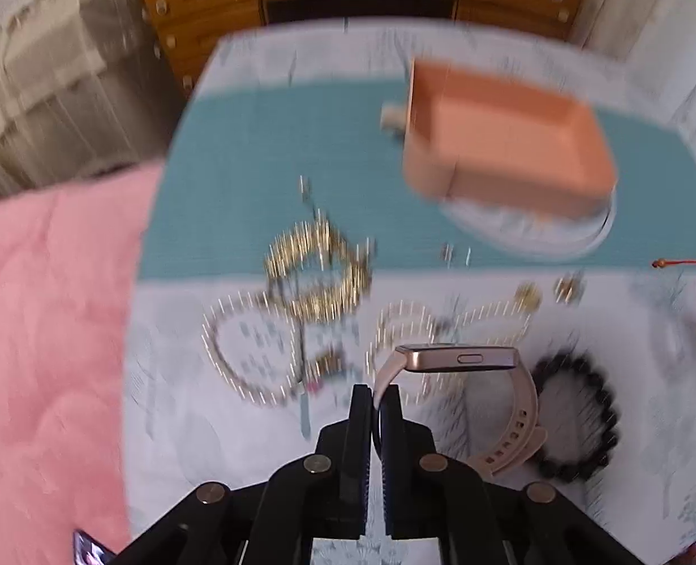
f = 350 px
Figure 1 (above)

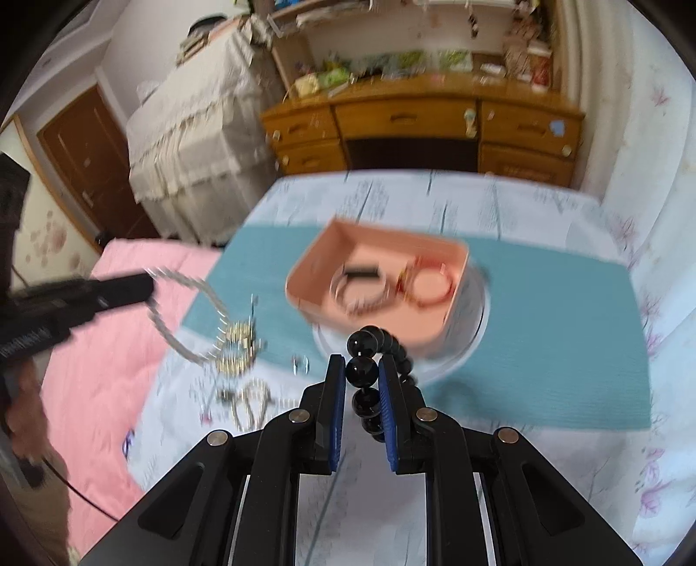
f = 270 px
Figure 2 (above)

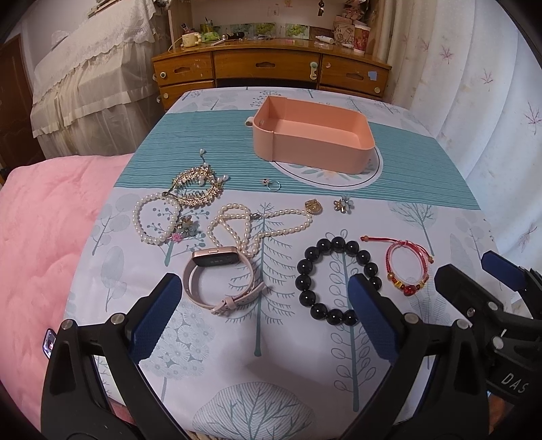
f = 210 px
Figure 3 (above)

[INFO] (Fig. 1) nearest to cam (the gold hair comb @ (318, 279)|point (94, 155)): The gold hair comb @ (318, 279).
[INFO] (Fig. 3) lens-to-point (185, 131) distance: 35.0 centimetres.
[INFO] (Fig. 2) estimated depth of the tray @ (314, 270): 32.3 centimetres.
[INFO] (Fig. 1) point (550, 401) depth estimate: 18.9 centimetres.
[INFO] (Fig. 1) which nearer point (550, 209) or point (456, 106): Point (550, 209).
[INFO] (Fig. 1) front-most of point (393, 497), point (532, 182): Point (393, 497).
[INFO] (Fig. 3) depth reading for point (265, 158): 29.1 centimetres.
